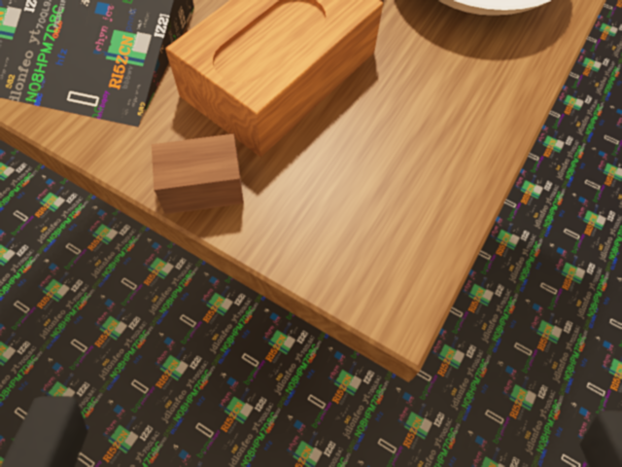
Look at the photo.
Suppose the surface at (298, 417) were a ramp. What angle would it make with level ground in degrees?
0°

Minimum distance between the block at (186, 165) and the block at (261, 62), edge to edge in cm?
1.1 cm

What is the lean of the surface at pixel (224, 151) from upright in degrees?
90°

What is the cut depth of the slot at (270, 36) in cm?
0.3 cm

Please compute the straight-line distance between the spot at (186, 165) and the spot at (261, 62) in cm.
7.2 cm

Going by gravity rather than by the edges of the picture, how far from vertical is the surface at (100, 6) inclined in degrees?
71°

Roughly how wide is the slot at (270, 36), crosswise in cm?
3.2 cm

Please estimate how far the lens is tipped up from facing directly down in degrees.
26°

